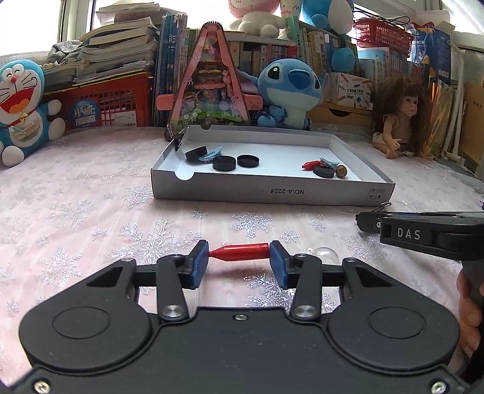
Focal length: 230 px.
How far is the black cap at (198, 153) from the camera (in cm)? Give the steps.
Physical span ≈ 3.4 cm
Edge pixels: (186, 158), (207, 150)
Apparent span = √((207 − 186)² + (158 − 150)²) = 22 px
Distance = focal length × physical span / apparent span = 230 × 3.4 / 22 = 35.5 cm
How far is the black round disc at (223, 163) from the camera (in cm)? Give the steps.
Physical span ≈ 3.3 cm
Edge pixels: (212, 163), (235, 163)
Apparent span = 235 − 212 = 23 px
Distance = focal length × physical span / apparent span = 230 × 3.3 / 23 = 33.0 cm
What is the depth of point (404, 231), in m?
0.124
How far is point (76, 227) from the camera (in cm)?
18.6
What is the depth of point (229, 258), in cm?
15.8
